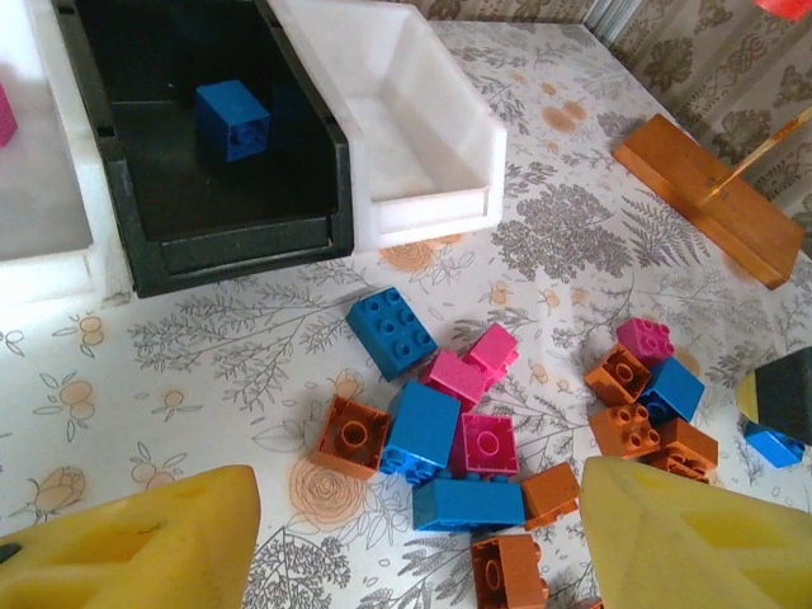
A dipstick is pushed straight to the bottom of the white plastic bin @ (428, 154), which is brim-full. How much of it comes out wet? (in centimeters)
8
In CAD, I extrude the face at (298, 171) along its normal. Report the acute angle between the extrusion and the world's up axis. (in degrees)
89
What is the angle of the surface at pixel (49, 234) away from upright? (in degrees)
88
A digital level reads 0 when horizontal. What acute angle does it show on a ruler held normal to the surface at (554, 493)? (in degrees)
89
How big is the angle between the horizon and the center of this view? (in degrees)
52
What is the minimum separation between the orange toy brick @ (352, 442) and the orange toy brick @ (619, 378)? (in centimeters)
15
